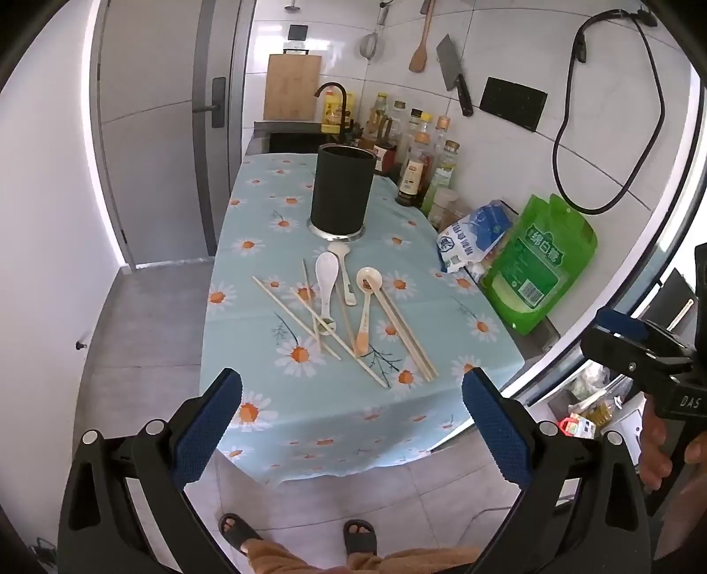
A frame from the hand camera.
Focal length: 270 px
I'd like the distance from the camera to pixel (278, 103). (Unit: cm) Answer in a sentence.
Relative to the camera, pixel (278, 103) sits at a depth of 106.2 centimetres.
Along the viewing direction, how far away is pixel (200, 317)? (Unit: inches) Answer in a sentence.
Pixel (200, 317) lies at roughly 53.8 inches from the camera.
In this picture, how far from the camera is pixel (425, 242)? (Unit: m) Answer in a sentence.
The camera sees pixel (425, 242) at a depth of 0.571 metres.
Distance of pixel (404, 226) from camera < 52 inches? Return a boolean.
True
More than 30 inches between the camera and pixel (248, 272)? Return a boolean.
False
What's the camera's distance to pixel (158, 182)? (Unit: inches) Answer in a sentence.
The z-distance from the camera to pixel (158, 182) is 45.9 inches.
